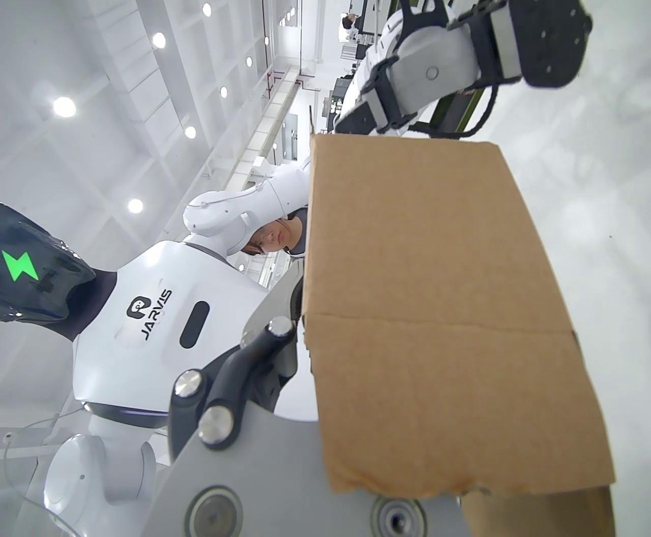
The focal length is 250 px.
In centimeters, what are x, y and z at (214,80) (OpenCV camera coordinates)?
(-226.8, -392.5, 521.5)

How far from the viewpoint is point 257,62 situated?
6.423 m

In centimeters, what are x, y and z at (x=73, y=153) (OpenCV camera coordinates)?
(-363.1, -154.2, 338.4)

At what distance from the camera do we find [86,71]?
3222 mm

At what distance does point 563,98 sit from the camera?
0.867 ft

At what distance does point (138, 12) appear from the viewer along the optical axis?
344.6cm

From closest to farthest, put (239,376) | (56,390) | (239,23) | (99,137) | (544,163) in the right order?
(239,376)
(544,163)
(56,390)
(99,137)
(239,23)

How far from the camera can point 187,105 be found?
4909 millimetres

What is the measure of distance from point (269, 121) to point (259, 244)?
6811mm

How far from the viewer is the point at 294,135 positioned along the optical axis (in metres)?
6.490

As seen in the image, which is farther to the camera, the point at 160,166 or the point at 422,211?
the point at 160,166

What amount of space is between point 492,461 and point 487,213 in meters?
0.072

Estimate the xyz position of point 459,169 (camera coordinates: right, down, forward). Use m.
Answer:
(0.057, -0.035, 0.093)

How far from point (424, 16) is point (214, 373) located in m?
0.301

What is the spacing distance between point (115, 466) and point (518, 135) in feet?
2.502

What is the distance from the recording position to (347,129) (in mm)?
167

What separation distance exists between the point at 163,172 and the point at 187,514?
224.85 inches

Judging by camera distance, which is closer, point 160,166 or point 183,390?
point 183,390

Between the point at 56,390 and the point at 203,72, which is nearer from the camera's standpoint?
the point at 56,390

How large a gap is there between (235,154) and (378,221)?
23.174 feet

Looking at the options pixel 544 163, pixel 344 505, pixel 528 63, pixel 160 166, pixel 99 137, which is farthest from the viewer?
pixel 160 166

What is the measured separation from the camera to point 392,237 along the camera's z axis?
7.7 cm

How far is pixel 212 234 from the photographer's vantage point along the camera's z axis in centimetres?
50.2
